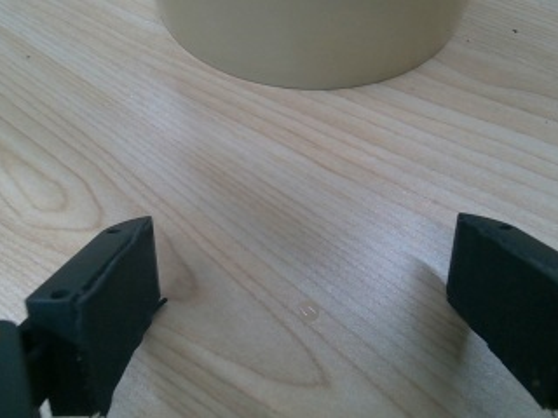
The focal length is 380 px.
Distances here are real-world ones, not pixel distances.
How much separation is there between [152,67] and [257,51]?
0.146 ft

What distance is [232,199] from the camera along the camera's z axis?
0.117 m

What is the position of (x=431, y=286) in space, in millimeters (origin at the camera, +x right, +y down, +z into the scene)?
(42, 21, 105)

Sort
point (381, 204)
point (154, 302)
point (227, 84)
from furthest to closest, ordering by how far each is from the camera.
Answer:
point (227, 84) > point (381, 204) > point (154, 302)

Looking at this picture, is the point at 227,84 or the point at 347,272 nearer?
the point at 347,272

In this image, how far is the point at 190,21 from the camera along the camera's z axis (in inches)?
5.32

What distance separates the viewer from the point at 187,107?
13.5cm

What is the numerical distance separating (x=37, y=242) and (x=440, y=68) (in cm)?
15.3

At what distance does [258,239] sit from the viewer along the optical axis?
11.1cm

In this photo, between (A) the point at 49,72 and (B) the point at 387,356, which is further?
(A) the point at 49,72

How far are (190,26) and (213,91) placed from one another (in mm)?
25

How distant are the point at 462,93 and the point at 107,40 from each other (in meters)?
0.141

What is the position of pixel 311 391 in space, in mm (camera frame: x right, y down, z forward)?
(8, 44, 92)

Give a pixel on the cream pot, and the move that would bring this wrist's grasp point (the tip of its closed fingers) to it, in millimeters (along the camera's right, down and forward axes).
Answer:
(313, 39), offset (4, -63, 9)

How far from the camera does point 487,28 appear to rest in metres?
0.160

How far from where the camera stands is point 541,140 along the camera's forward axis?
131mm

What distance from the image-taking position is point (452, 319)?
0.101m

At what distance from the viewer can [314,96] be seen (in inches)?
5.48
